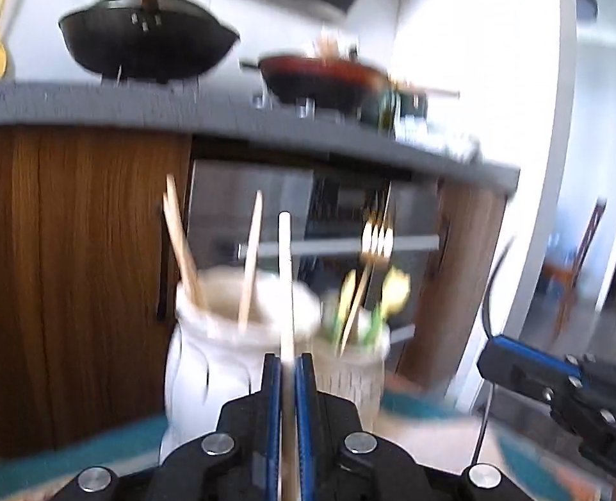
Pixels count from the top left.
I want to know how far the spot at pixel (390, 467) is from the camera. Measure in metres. 0.067 metres.
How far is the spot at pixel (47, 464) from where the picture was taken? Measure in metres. 0.216 metres.
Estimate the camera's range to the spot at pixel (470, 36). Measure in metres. 1.165 metres.
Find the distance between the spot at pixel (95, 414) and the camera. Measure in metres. 0.464 metres.
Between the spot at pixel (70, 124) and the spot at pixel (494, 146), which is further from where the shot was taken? The spot at pixel (494, 146).
